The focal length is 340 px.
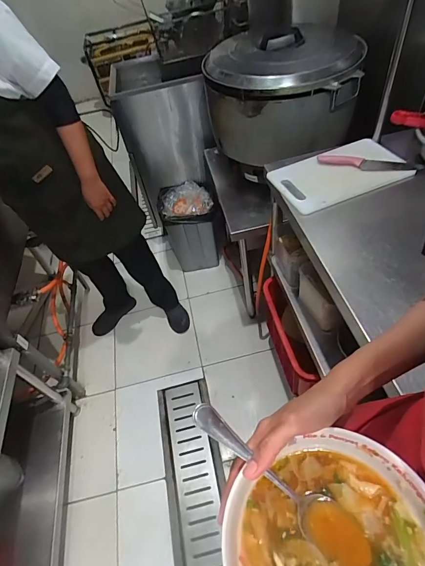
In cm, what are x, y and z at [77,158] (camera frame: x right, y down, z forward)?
(-39.8, -36.8, 100.0)

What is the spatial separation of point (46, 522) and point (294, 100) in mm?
1623

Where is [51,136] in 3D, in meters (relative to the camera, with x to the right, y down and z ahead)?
(-0.445, -0.403, 0.935)

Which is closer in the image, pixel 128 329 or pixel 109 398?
pixel 109 398

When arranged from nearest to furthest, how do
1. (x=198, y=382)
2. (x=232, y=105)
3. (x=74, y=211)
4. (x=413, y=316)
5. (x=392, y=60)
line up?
(x=413, y=316)
(x=392, y=60)
(x=232, y=105)
(x=74, y=211)
(x=198, y=382)

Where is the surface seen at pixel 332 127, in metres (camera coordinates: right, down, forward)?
(0.401, -0.519, 1.129)

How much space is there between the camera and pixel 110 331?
1776 mm

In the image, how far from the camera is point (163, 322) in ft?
5.619

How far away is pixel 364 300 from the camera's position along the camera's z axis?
65.1 cm

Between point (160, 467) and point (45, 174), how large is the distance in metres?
1.111

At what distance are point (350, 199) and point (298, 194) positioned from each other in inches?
5.01

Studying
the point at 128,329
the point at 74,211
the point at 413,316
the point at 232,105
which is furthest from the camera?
the point at 128,329

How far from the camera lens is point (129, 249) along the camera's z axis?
4.714 feet

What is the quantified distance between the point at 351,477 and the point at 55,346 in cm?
180.3

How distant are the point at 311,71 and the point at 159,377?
1.306 meters

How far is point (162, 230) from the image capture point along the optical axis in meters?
2.148

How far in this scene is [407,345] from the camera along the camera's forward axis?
348mm

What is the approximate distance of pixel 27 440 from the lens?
1.285 metres

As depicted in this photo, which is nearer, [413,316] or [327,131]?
[413,316]

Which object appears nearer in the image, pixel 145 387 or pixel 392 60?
pixel 392 60

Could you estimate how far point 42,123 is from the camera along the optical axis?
2.950 feet

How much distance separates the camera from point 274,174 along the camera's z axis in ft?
3.123

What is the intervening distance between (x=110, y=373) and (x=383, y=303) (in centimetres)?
131.4
